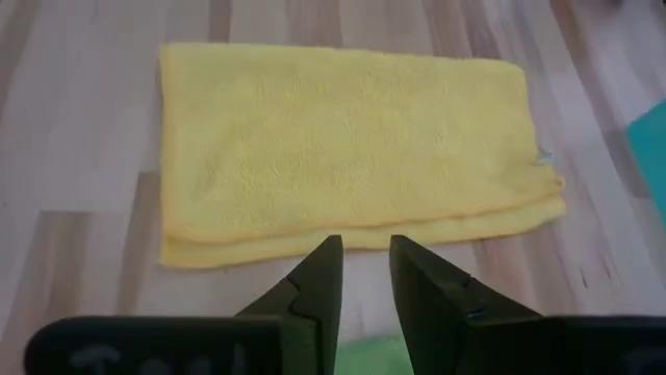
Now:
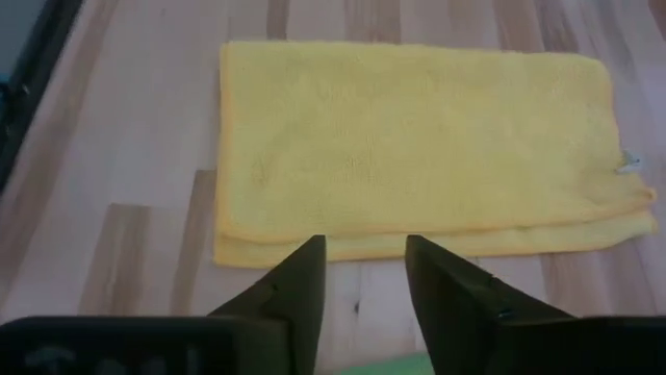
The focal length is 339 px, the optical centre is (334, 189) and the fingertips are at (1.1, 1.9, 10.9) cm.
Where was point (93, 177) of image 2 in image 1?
[19, 184]
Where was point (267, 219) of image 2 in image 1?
[216, 219]
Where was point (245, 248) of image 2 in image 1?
[194, 249]
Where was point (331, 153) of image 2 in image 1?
[277, 154]
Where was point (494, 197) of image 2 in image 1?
[431, 190]
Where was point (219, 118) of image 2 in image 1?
[160, 121]
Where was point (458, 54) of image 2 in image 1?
[395, 58]
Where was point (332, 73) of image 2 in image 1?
[276, 75]
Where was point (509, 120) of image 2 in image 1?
[442, 120]
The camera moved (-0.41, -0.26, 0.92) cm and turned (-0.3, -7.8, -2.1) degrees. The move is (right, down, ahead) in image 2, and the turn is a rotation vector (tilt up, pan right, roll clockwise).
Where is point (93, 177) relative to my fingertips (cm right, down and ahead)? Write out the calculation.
Match in image 1: (19, 184)
Lens distortion: small
With the camera's turn undone = (19, 184) rotated by (0.3, 7.8, 2.1) degrees = (96, 173)
Parallax in y = 173 - 177 = -4 px, too small to triangulate
Estimated depth ≈ 19.6 cm
Right of the camera ≈ -14.1 cm
Down from the camera ≈ -0.7 cm
Offset = (right, down, depth) - fingertips = (-14.1, -0.7, 19.6) - (1.1, 1.9, 10.9) = (-15.2, -2.6, 8.7) cm
Between the fingers? no
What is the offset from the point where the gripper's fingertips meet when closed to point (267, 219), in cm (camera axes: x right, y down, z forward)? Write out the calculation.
Match in image 1: (216, 219)
Lens distortion: small
With the camera's turn undone = (216, 219) rotated by (0.3, 7.8, 2.1) degrees = (265, 213)
Parallax in y = 213 - 219 = -6 px, too small to triangulate
Estimated depth ≈ 20.3 cm
Right of the camera = (x - centre x) × depth / focal length = (267 - 334) × 20.3 / 339 = -4.0 cm
Down from the camera = (y - centre y) × depth / focal length = (219 - 189) × 20.3 / 339 = 1.8 cm
Offset = (right, down, depth) - fingertips = (-4.0, 1.8, 20.3) - (1.1, 1.9, 10.9) = (-5.1, -0.1, 9.4) cm
Between the fingers? no
